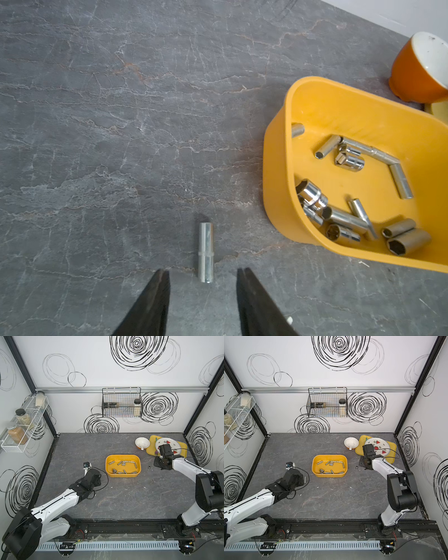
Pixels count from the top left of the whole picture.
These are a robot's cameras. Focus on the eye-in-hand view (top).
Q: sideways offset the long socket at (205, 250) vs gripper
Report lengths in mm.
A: Right by 3mm.
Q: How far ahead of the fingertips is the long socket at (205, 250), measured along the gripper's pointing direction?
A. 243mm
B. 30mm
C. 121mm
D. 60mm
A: D.
